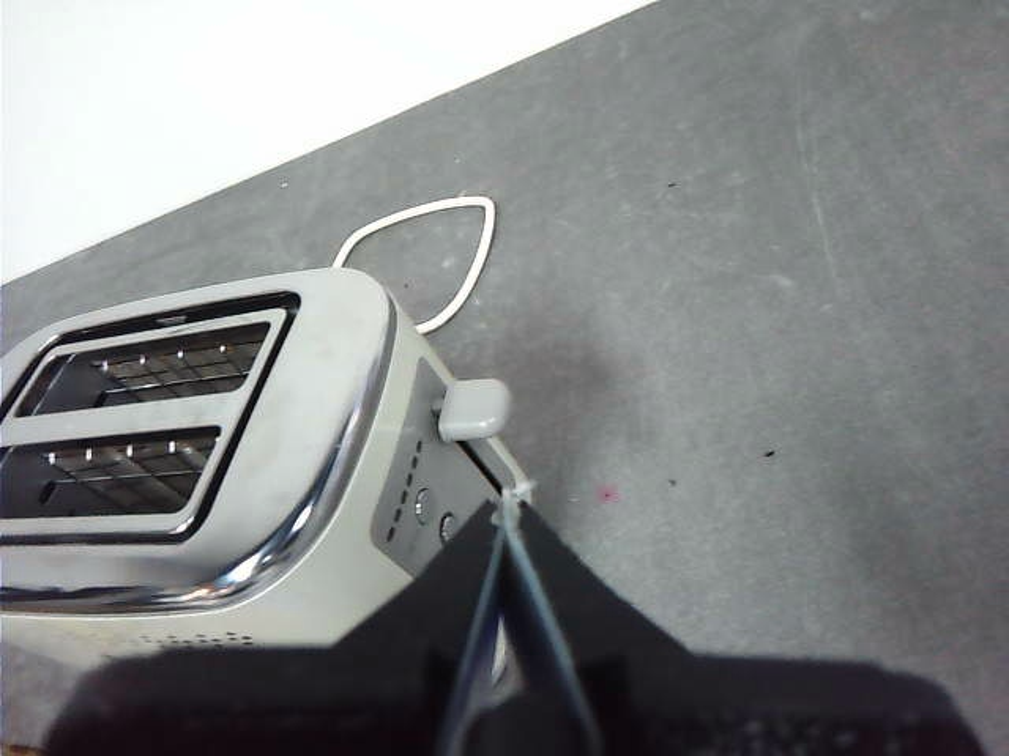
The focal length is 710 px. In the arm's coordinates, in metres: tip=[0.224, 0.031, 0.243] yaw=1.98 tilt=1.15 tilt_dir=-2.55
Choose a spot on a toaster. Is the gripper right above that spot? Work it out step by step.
Toaster: pixel (240, 460)
Where the gripper would land: below the picture
Error right in the picture ~ -0.126 m
Error up in the picture ~ 0.080 m
Picture right, in the arm's axes = (cos(yaw), sin(yaw)) = (cos(1.98), sin(1.98)) = (-0.398, 0.917)
Picture up, in the arm's axes = (-sin(yaw), cos(yaw)) = (-0.917, -0.398)
Move = error right * picture right + error up * picture up = -0.126 * (-0.398, 0.917) + 0.080 * (-0.917, -0.398) = (-0.023, -0.147) m
Target = tip + move = (0.224, 0.031) + (-0.023, -0.147) = (0.201, -0.116) m
Distance to move = sqrt((-0.023)**2 + (-0.147)**2) = 0.149 m
Lined up (within 0.02 m)? 0.149 >= 0.02, so no
